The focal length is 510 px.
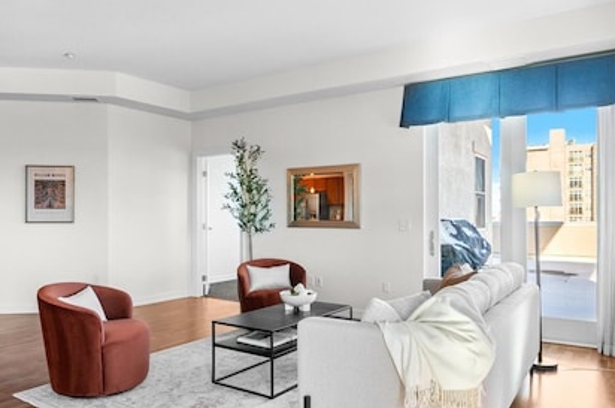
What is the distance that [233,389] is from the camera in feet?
11.6

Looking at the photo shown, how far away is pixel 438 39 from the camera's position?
5.04 m

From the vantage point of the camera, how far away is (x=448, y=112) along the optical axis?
5.25 meters

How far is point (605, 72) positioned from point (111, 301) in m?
4.54

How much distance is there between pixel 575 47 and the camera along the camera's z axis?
4.39m

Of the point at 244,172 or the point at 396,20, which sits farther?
the point at 244,172

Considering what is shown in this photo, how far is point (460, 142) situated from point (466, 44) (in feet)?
3.75

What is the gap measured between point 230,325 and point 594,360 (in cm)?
304

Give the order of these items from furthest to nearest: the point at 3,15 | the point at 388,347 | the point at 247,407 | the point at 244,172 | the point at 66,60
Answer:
the point at 244,172, the point at 66,60, the point at 3,15, the point at 247,407, the point at 388,347

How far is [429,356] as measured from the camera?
2171 mm

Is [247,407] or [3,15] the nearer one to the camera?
[247,407]

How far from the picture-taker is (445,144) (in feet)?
18.7

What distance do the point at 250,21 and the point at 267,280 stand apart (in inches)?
104

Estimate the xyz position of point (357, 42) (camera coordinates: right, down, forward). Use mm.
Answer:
(494, -1597, 5121)

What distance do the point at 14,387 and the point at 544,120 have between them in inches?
198

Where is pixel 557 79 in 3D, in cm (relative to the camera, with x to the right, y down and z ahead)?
(224, -111, 466)

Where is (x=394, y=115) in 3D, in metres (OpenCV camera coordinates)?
(0.97, -0.97, 5.71)

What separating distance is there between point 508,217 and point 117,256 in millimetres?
4752

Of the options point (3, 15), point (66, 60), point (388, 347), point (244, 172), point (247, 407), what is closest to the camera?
point (388, 347)

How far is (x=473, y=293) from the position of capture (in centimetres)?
260

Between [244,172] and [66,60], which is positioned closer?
[66,60]

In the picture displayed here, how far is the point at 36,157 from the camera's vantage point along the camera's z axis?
6.39 m

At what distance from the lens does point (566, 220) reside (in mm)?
4906
